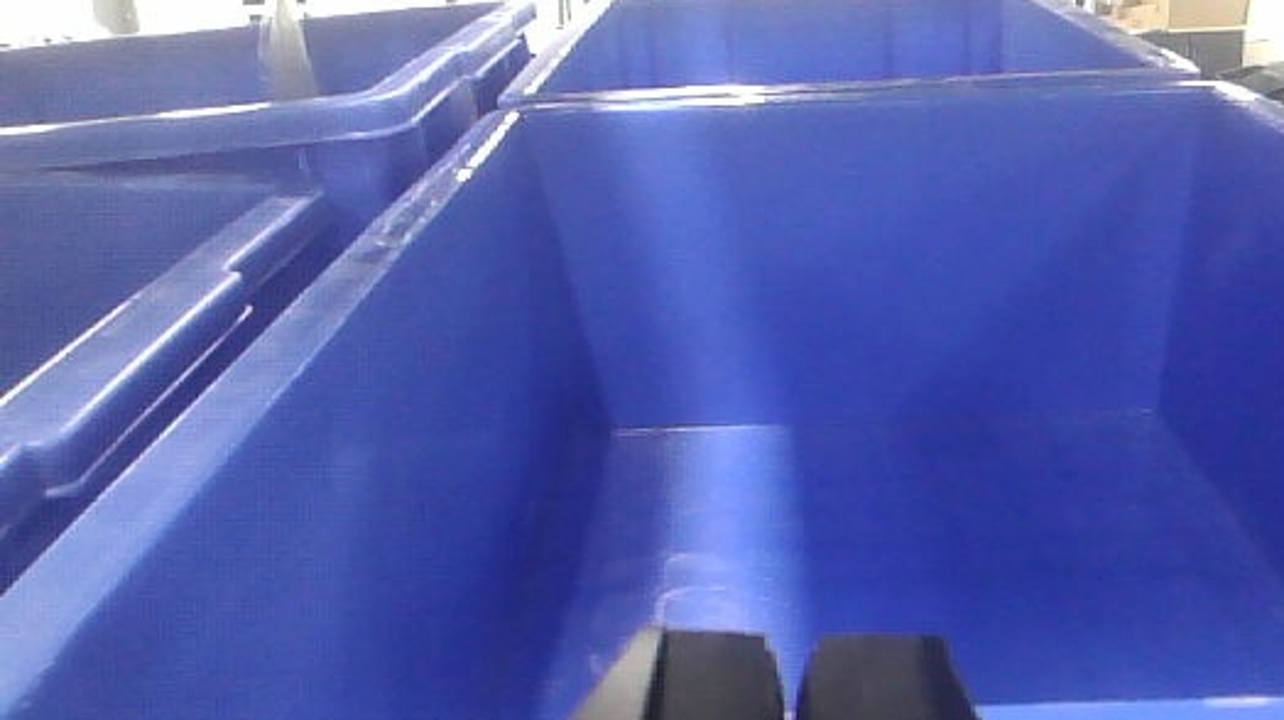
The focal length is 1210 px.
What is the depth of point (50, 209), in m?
0.453
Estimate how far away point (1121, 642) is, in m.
0.441
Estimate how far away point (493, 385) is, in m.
0.451
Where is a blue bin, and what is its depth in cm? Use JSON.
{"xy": [934, 28], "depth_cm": 93.2}
